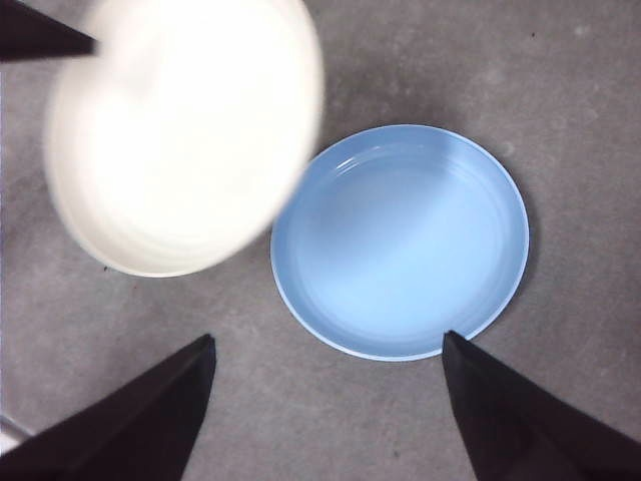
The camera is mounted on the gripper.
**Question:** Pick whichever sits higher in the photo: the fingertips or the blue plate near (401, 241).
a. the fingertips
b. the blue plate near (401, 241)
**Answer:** b

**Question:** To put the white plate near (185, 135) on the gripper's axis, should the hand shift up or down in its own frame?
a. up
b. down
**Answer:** a

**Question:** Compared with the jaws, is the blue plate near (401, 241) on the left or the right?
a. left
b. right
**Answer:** b

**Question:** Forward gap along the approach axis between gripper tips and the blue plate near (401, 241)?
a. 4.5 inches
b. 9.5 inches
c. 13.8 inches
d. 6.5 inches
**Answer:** b

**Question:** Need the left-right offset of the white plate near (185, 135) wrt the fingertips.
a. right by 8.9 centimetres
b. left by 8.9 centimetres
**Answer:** b

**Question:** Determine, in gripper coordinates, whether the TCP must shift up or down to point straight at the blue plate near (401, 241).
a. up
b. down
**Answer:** b

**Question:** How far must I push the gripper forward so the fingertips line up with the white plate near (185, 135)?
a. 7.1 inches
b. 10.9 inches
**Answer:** a

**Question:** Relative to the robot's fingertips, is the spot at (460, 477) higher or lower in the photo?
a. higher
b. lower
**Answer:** b

